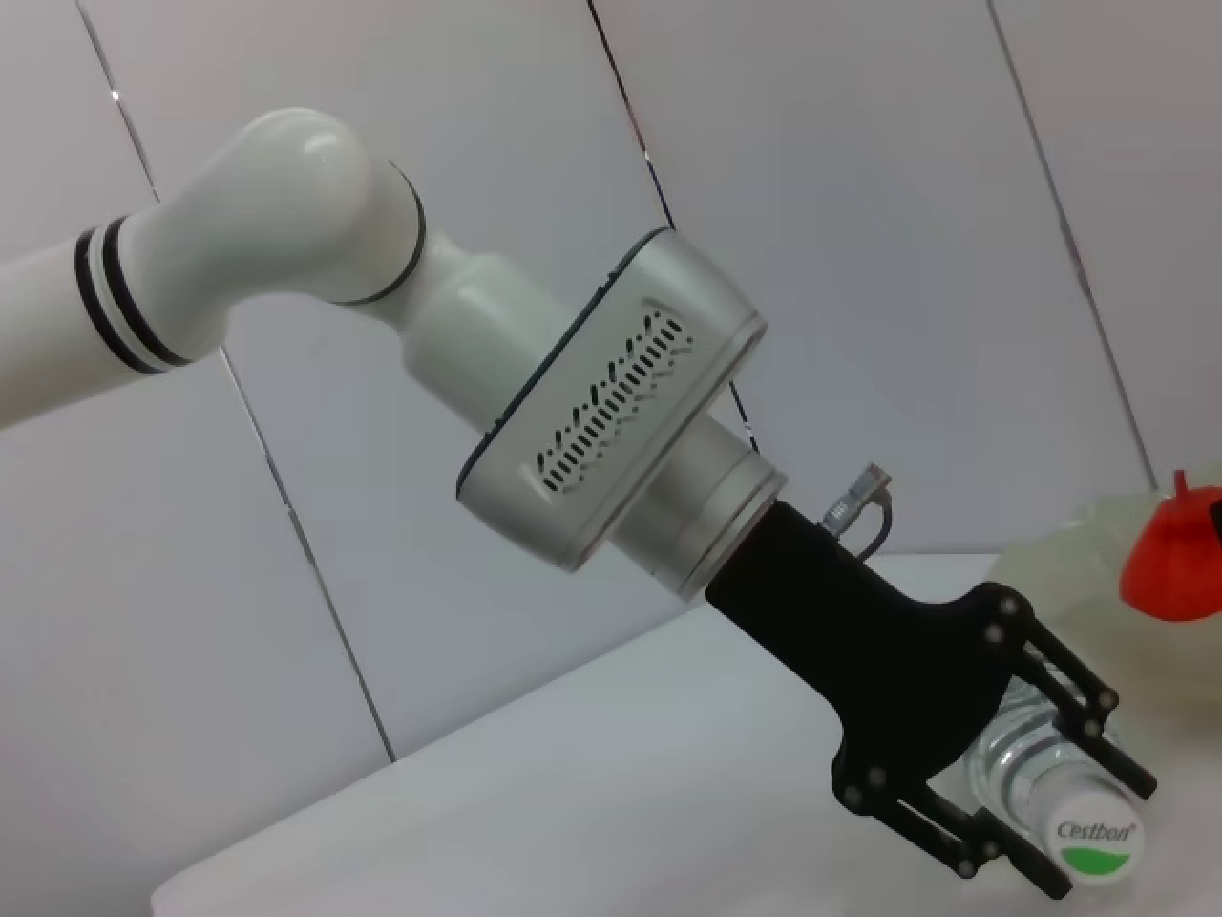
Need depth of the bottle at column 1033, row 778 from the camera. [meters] Estimated at 0.399 m.
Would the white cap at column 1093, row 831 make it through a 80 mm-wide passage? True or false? true
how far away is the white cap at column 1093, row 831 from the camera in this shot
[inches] That's 14.8 in.
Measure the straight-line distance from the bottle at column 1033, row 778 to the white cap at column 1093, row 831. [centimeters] Around 2.8 cm.
